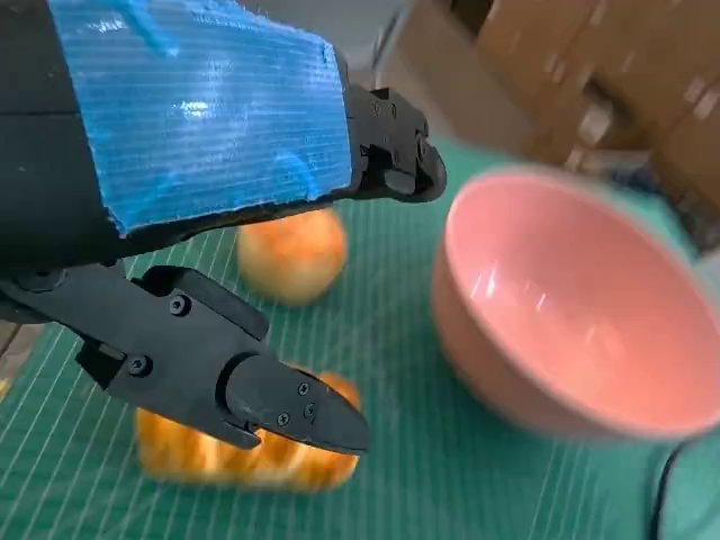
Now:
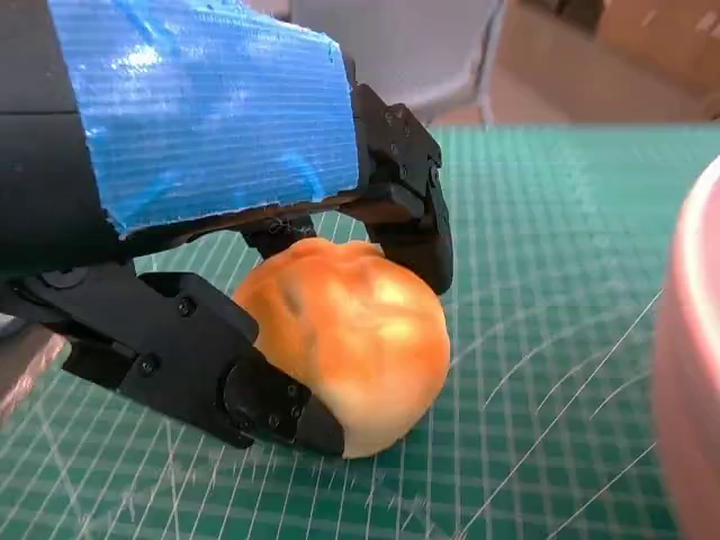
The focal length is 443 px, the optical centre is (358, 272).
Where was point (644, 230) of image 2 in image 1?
hidden
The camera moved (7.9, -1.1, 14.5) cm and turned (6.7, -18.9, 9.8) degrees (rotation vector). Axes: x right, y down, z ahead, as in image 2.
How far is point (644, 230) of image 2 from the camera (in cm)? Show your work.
In image 1: hidden, so can't triangulate
Depth ≈ 22.7 cm
